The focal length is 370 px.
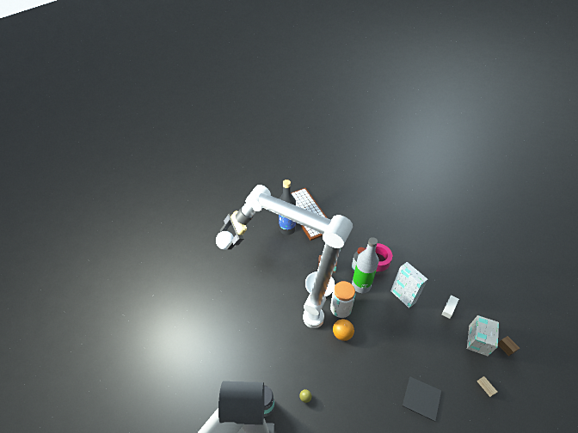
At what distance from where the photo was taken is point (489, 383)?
1287 millimetres

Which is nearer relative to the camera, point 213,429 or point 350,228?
point 213,429

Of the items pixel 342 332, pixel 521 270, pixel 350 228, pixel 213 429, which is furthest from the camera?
pixel 521 270

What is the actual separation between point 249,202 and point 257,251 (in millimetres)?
499

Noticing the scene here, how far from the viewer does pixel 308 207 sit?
180.6cm

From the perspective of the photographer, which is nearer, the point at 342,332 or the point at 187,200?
the point at 342,332

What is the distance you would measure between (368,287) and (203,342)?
2.214 ft

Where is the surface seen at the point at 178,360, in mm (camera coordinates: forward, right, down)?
(1344, -410, 532)

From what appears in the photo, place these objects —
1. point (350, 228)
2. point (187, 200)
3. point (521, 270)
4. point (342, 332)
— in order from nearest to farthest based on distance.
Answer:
point (350, 228) → point (342, 332) → point (521, 270) → point (187, 200)

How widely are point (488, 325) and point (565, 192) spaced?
3.092ft

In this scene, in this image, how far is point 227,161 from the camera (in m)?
2.06

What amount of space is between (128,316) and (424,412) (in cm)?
112.5

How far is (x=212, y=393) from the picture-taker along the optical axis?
4.172ft

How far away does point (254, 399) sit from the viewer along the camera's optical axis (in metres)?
0.66

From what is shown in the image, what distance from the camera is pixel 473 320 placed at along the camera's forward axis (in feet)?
4.61

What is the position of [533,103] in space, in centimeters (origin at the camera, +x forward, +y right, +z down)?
(234.8, 144.1, -67.1)

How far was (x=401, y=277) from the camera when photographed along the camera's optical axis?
1427 millimetres

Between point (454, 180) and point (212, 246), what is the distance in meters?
1.24

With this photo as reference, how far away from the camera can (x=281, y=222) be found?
1663mm

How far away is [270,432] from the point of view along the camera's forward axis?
1.07m

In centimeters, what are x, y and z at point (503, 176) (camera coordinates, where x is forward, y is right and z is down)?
(195.0, 105.6, -19.8)

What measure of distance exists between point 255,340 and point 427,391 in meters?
0.61
